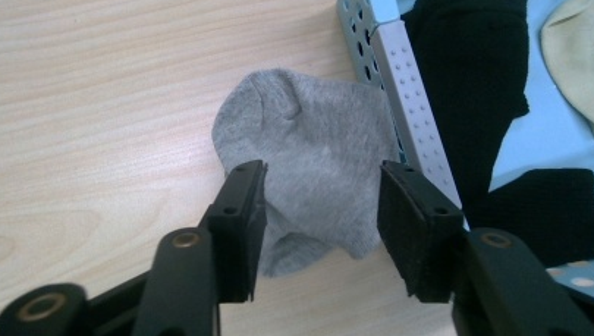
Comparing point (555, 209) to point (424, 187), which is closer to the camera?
point (424, 187)

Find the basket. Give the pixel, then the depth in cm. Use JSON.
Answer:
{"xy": [402, 71], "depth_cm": 12.4}

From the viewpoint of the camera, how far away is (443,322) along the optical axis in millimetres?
206

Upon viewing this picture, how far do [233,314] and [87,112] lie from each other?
0.496 ft

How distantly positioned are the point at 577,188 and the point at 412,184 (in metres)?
0.193

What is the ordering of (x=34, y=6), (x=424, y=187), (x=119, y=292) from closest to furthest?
(x=119, y=292)
(x=424, y=187)
(x=34, y=6)

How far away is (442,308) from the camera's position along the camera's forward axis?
207 mm

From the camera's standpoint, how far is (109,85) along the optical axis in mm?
191

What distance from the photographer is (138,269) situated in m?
0.187

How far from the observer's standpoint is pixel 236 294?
0.078m

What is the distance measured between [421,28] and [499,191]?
115 millimetres

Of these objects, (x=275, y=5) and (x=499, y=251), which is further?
(x=275, y=5)

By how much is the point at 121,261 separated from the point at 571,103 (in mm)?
310

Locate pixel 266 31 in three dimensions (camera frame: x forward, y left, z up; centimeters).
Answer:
(20.3, 2.0, 8.8)

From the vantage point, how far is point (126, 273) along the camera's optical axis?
0.611 ft

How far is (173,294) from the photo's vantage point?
0.054 m

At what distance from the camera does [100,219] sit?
18.7cm

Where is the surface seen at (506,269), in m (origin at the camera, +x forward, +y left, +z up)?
(0.058, -0.038, -0.018)

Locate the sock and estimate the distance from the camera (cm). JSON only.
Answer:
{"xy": [319, 159], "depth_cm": 19.2}
